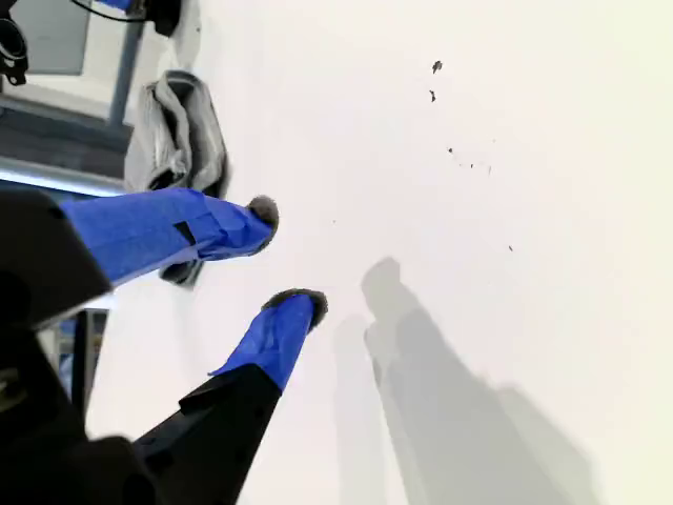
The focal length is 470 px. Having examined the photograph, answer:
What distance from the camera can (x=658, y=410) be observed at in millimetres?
82

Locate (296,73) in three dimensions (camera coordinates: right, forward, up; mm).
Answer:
(-22, 237, 89)

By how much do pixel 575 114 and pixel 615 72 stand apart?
0.42 inches

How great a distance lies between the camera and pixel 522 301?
4.27 inches

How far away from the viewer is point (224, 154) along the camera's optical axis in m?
0.327

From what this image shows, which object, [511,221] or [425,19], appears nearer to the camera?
[511,221]

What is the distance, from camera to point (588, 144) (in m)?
0.100

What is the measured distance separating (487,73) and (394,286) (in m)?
0.066

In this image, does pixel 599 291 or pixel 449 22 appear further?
pixel 449 22

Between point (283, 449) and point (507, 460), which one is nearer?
point (507, 460)

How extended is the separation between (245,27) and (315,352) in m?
0.239

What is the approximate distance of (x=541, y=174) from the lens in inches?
4.26

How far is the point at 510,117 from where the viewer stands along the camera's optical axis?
0.118m

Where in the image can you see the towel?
[179,137]

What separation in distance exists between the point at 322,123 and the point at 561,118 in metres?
0.117

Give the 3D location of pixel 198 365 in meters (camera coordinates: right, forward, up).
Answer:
(-0.091, 0.305, -0.073)

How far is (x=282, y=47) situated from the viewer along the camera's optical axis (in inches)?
10.12

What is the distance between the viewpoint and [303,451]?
0.181m
